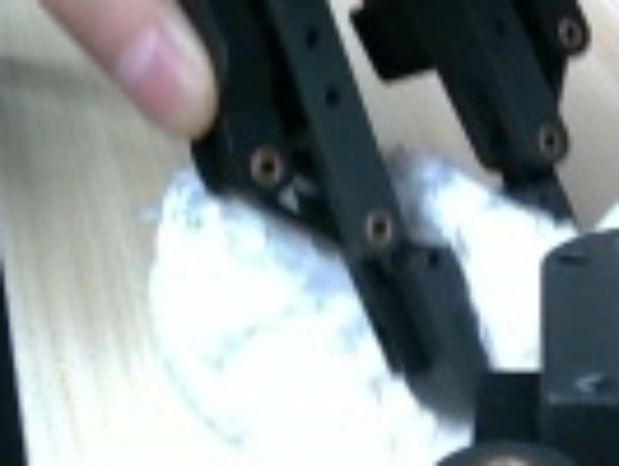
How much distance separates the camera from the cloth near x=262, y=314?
approximately 21 centimetres
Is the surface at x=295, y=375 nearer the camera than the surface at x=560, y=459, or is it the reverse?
the surface at x=560, y=459
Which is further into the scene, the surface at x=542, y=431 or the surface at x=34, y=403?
the surface at x=34, y=403
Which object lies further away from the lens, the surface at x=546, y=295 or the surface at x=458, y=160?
the surface at x=458, y=160
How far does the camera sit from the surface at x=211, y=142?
approximately 18 centimetres
